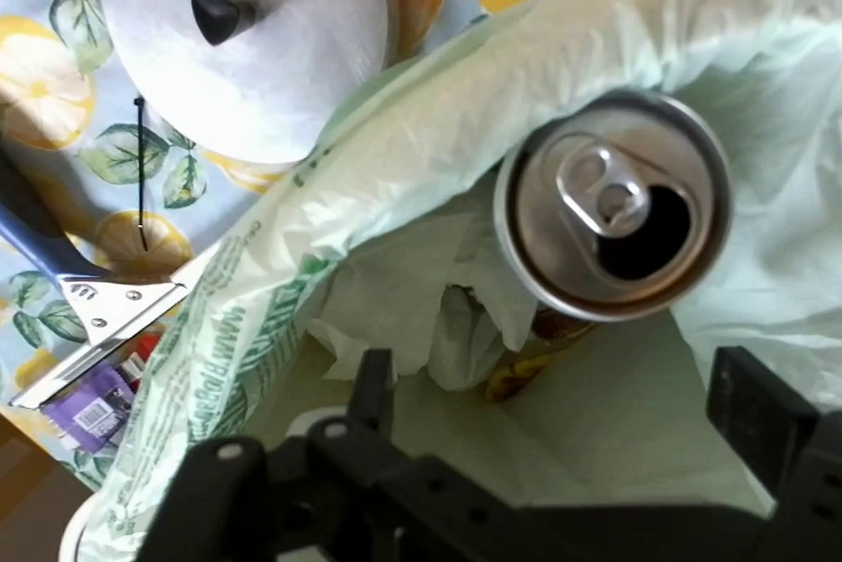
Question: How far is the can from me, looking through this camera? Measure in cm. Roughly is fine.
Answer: 14 centimeters

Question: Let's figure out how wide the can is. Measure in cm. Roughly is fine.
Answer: 5 centimeters

